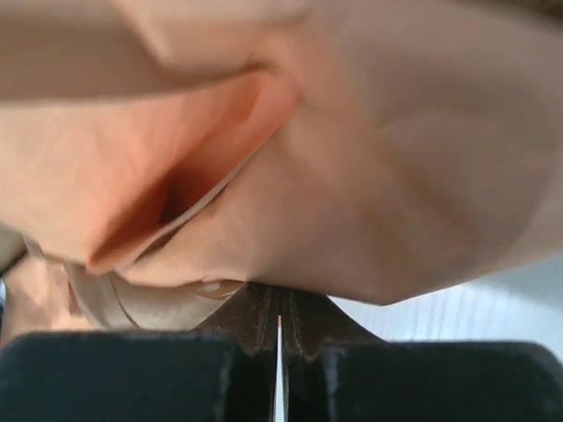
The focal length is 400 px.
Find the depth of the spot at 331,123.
Around 11.0 cm.
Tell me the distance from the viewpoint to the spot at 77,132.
Around 10.7 cm.
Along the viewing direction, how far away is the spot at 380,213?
Around 10.5 cm.
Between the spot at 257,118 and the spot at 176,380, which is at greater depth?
The spot at 257,118.
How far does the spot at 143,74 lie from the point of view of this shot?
Around 11.2 cm.
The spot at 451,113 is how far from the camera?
Around 10.0 cm.
